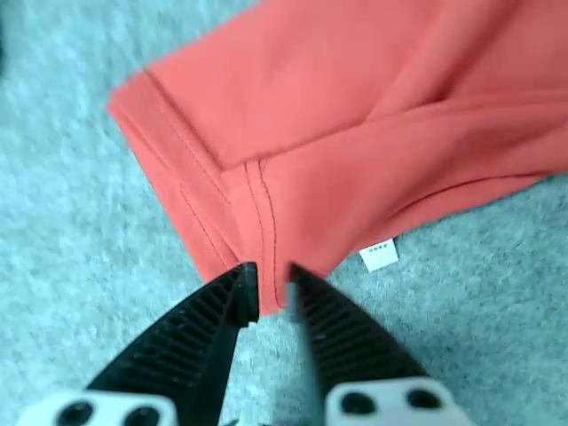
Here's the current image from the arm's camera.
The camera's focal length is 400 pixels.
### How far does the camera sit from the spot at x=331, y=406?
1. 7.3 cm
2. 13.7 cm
1

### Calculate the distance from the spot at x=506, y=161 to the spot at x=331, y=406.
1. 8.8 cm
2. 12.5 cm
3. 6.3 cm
2

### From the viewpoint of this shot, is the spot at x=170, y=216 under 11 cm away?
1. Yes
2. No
2

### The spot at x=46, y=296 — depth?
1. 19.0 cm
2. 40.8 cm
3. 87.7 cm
1

